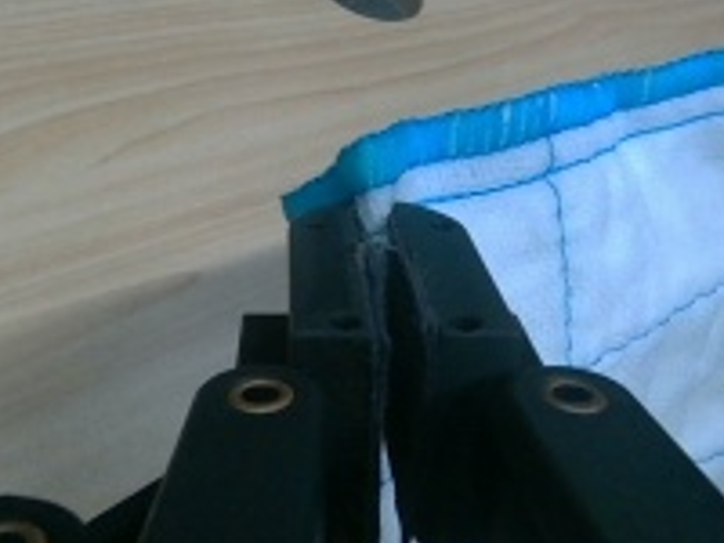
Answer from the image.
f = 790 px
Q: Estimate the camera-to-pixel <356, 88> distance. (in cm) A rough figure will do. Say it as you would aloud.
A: Twenty-nine centimetres.
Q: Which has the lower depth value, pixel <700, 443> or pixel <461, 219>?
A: Pixel <461, 219>.
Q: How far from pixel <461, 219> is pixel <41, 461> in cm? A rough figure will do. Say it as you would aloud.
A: Twelve centimetres.
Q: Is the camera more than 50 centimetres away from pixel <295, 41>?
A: No.
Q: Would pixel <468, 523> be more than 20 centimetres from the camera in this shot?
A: No.
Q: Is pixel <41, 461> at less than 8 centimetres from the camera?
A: No.
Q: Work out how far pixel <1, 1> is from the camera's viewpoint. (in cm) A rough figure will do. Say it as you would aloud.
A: Twenty-five centimetres.
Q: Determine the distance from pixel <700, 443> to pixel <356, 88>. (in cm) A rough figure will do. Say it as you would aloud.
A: Seventeen centimetres.
